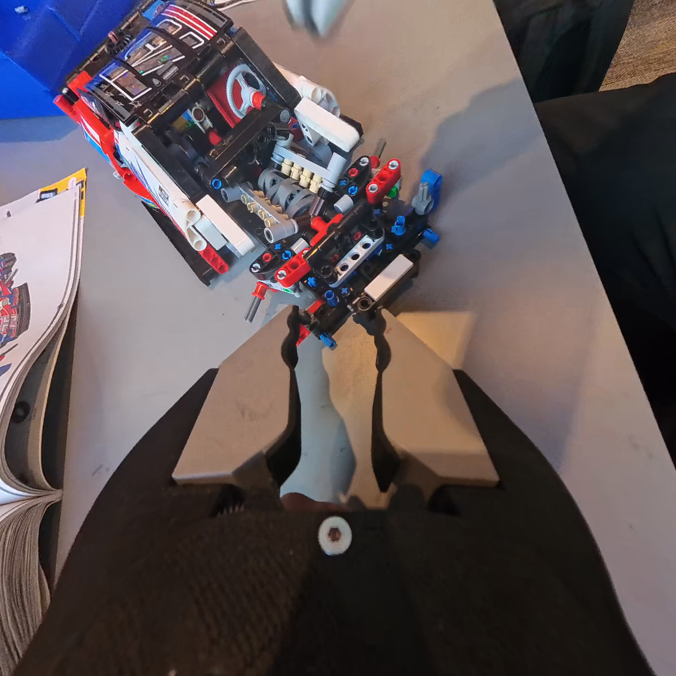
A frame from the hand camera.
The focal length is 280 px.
Using depth, how far is the spot at pixel 42,288 from the car at 226,153 (meters)? Number only. 0.200
What's the camera's distance to the spot at pixel 455,383 (meters)? Number only. 0.088
how far the spot at pixel 170,187 from the spot at pixel 540,325
Answer in meters. Number only. 0.193
What's the camera depth reading for the spot at pixel 491,226 (meters)? Number only. 0.153
